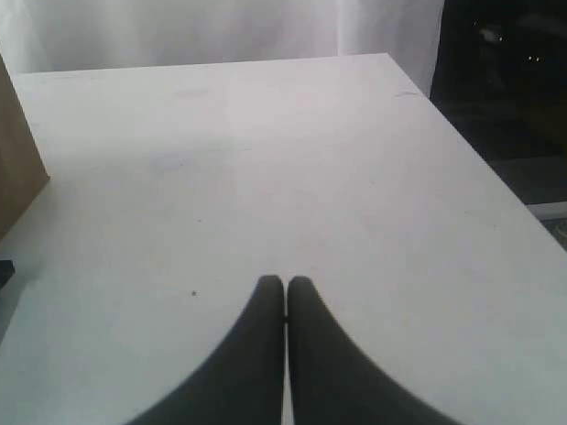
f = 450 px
depth reading for point (486, 299) (inches) = 13.3
far object point (285, 168) vs point (338, 93) = point (338, 93)
closest between point (511, 286) and point (295, 221) = point (511, 286)
far object point (16, 23) vs point (223, 238) = point (16, 23)
